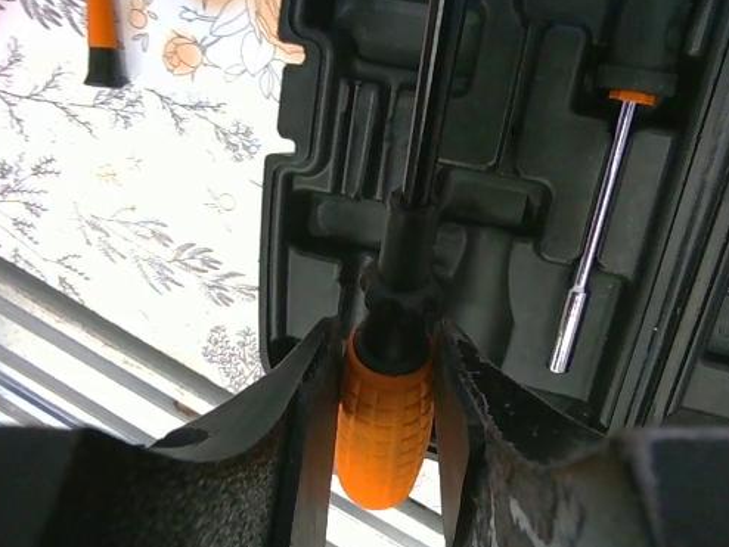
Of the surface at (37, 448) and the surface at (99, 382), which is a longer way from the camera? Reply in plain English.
Of the surface at (37, 448) and the surface at (99, 382), the more remote from the camera is the surface at (99, 382).
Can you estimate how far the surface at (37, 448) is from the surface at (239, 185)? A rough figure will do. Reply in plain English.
Between the surface at (239, 185) and the surface at (37, 448), the distance is 9 inches.
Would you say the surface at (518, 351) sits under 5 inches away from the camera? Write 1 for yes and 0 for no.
0
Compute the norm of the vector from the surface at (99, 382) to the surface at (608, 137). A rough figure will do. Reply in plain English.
Measured in 3D, the distance from the surface at (99, 382) to the surface at (608, 137) is 11 inches.
